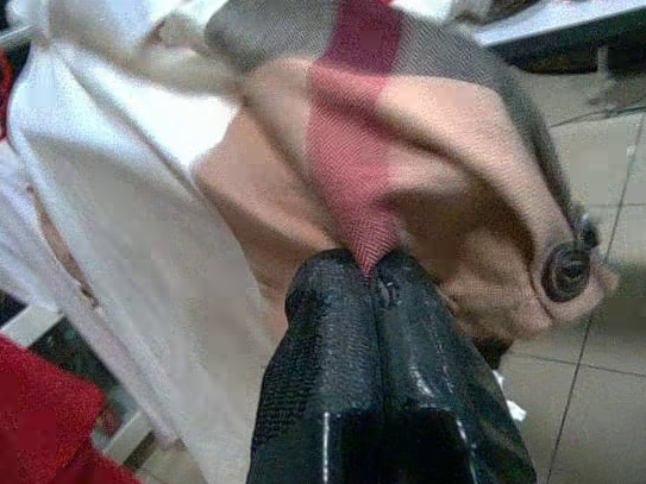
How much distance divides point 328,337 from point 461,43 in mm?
67

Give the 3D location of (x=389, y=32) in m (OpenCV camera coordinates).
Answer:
(0.014, -0.043, 0.098)

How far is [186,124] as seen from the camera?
0.13 metres

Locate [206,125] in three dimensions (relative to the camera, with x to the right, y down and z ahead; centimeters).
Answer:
(-3.1, -3.0, 12.6)

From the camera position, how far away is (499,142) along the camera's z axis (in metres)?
0.09

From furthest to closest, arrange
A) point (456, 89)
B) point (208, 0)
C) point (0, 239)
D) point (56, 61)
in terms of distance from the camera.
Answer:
point (0, 239) > point (56, 61) > point (208, 0) > point (456, 89)

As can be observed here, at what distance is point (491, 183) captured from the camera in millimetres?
85

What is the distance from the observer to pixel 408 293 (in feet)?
0.24

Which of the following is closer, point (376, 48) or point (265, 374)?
point (265, 374)

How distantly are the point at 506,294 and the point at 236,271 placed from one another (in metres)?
0.07

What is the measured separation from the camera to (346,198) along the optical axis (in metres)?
0.09

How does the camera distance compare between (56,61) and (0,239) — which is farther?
(0,239)

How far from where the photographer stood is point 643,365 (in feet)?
3.05

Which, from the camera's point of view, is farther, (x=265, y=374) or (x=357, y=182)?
(x=357, y=182)

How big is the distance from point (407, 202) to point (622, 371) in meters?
1.06

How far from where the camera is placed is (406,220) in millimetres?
92

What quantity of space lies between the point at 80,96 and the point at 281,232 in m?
0.12

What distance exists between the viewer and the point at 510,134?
0.09 metres

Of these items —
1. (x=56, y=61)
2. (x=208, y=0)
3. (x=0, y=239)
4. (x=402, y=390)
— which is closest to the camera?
(x=402, y=390)

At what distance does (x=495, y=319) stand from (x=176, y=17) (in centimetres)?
11.5

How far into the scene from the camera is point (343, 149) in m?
0.09

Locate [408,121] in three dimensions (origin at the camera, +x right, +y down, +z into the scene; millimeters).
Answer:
(15, -21, 86)
